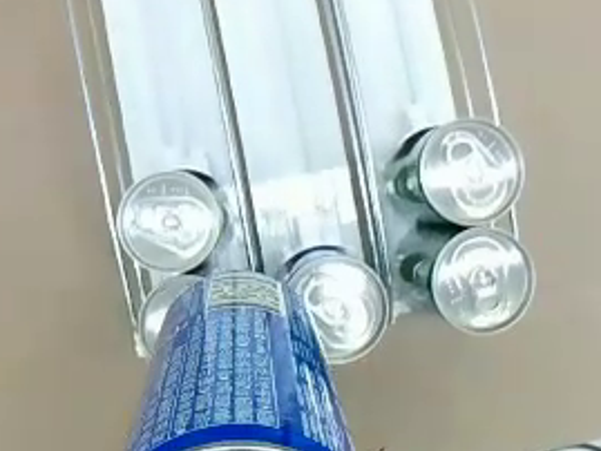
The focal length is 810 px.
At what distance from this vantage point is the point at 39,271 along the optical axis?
518 mm

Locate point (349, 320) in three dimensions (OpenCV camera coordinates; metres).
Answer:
(0.024, 0.045, 0.383)

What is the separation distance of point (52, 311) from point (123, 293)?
5.1cm

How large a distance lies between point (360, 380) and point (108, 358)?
169mm

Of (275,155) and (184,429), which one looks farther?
(275,155)

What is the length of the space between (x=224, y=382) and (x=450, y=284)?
25.1 centimetres

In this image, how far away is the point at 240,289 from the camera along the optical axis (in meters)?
0.218

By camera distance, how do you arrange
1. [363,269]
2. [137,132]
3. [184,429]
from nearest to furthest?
[184,429]
[363,269]
[137,132]

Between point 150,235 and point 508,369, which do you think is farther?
point 508,369

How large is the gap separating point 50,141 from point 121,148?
0.050m

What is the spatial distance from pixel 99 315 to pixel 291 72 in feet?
0.668

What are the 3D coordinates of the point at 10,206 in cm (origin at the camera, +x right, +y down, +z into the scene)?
(-19.3, -1.5, 51.6)

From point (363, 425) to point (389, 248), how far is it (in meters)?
0.119

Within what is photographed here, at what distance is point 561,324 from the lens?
53.5 centimetres

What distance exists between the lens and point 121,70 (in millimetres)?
508

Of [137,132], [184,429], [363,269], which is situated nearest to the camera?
[184,429]

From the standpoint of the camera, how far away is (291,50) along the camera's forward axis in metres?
0.516

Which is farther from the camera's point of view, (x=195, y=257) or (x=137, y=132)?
(x=137, y=132)

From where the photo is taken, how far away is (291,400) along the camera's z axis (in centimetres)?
14.4

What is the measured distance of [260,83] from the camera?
51.5cm

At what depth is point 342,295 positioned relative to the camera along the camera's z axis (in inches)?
15.08

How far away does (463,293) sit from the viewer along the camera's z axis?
15.18 inches

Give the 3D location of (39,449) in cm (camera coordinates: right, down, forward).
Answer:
(-17.8, 15.5, 52.1)
